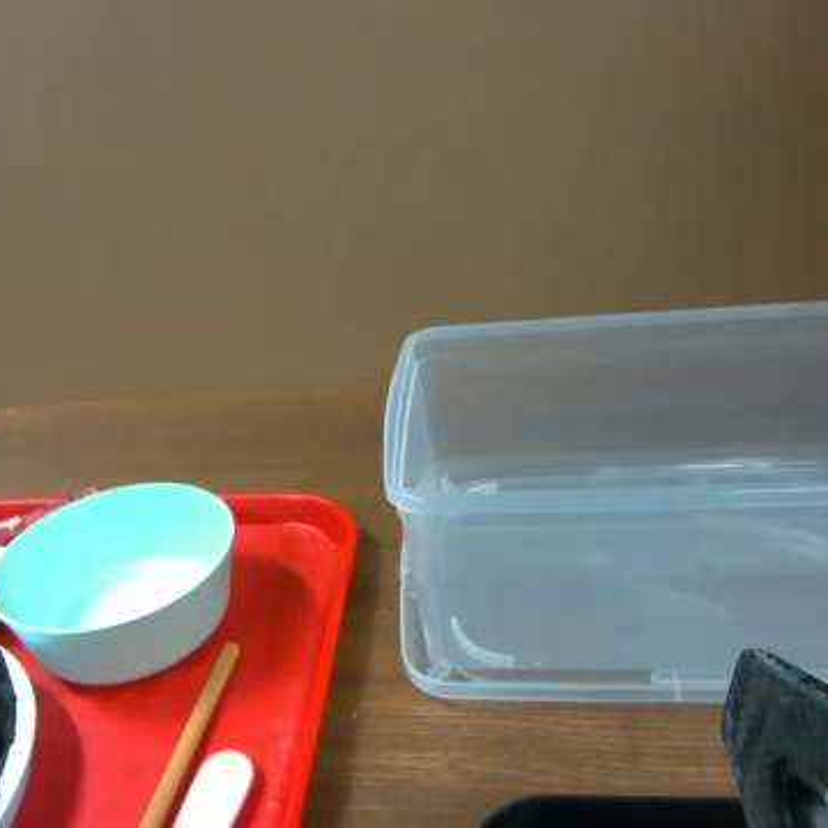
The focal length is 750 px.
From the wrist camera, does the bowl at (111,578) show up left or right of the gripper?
left
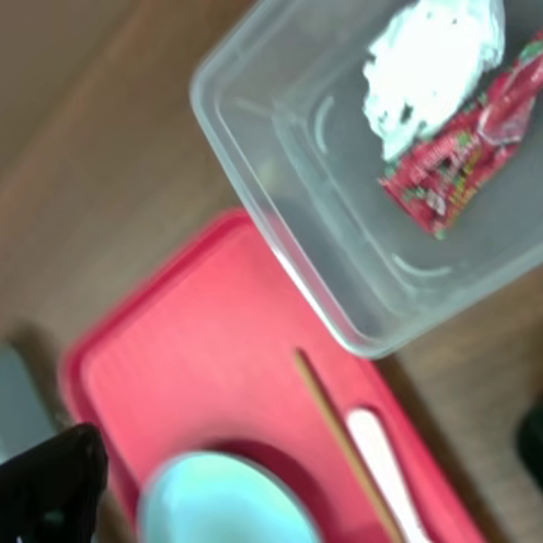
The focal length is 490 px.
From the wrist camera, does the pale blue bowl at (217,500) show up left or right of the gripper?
left
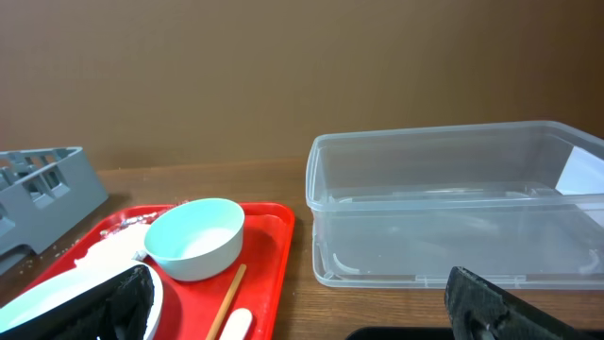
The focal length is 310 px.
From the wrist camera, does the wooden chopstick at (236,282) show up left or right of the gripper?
left
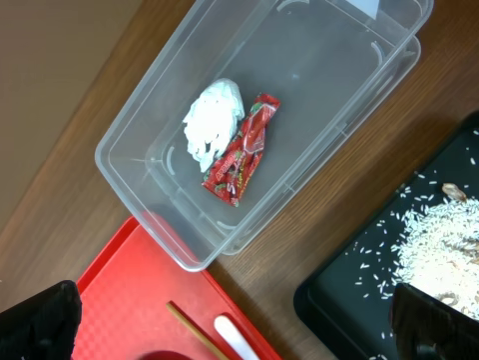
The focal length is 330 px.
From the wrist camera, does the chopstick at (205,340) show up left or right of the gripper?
left
